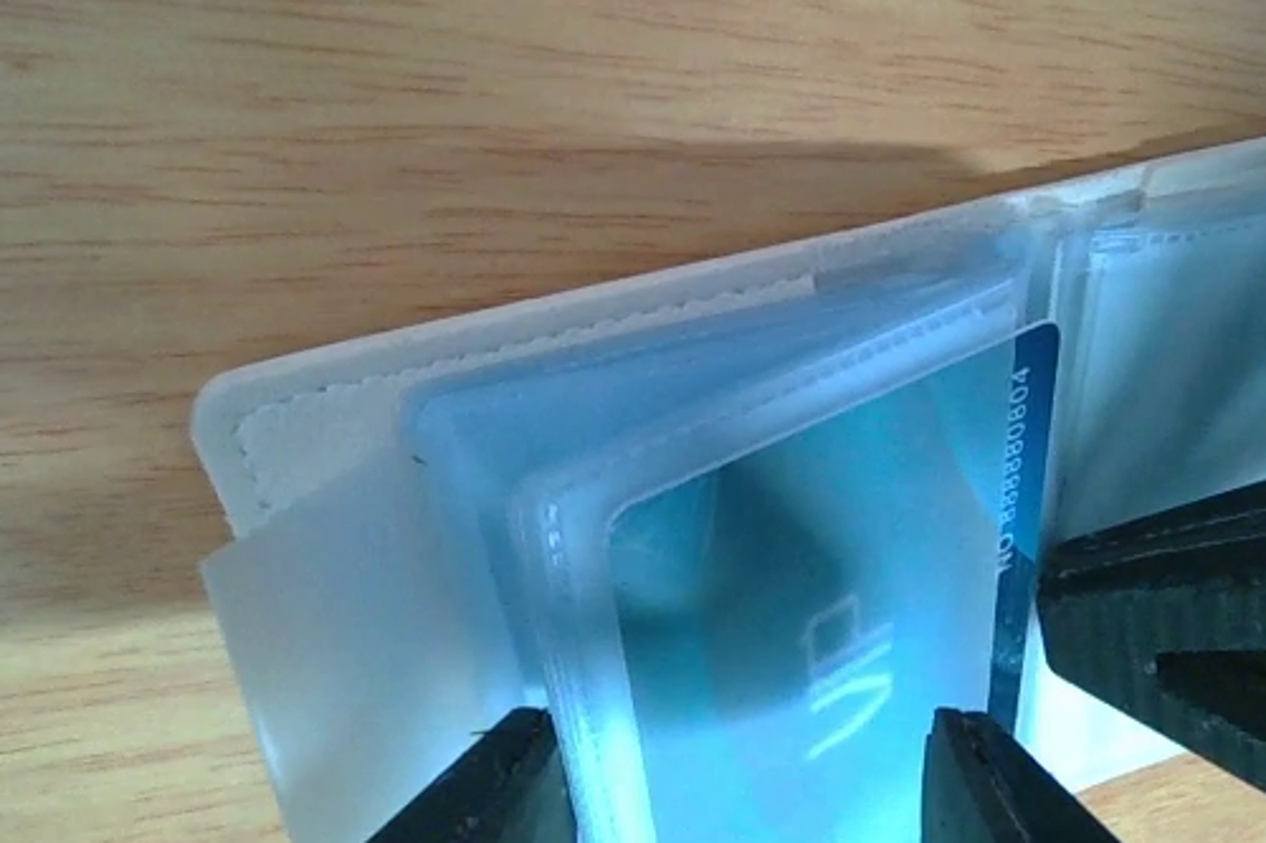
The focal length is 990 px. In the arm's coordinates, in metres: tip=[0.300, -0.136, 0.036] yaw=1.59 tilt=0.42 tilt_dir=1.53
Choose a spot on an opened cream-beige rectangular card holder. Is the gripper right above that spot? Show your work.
Opened cream-beige rectangular card holder: at (325, 408)
Going straight down, the gripper lands at: (728, 724)
Gap right in the image ≈ -0.031 m
Gap up in the image ≈ 0.033 m
Image right, in the arm's axes = (cos(yaw), sin(yaw)) = (cos(1.59), sin(1.59)) = (-0.019, 1.000)
Image up, in the arm's axes = (-sin(yaw), cos(yaw)) = (-1.000, -0.019)
Move = gap right × image right + gap up × image up = -0.031 × (-0.019, 1.000) + 0.033 × (-1.000, -0.019) = (-0.032, -0.032) m
Target = tip + move = (0.300, -0.136) + (-0.032, -0.032) = (0.268, -0.168) m
Length of the move = √((-0.032)² + (-0.032)²) = 0.045 m
Lined up (within 0.02 m)? 0.045 ≥ 0.02, so no
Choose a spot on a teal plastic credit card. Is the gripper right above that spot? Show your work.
Teal plastic credit card: at (803, 677)
Going straight down, the gripper lands at: (728, 724)
Gap right in the image ≈ 0.009 m
Gap up in the image ≈ 0.002 m
Image right, in the arm's axes = (cos(yaw), sin(yaw)) = (cos(1.59), sin(1.59)) = (-0.019, 1.000)
Image up, in the arm's axes = (-sin(yaw), cos(yaw)) = (-1.000, -0.019)
Move = gap right × image right + gap up × image up = 0.009 × (-0.019, 1.000) + 0.002 × (-1.000, -0.019) = (-0.002, 0.009) m
Target = tip + move = (0.300, -0.136) + (-0.002, 0.009) = (0.298, -0.127) m
Length of the move = √((-0.002)² + 0.009²) = 0.009 m
Lined up (within 0.02 m)? 0.009 < 0.02, so yes
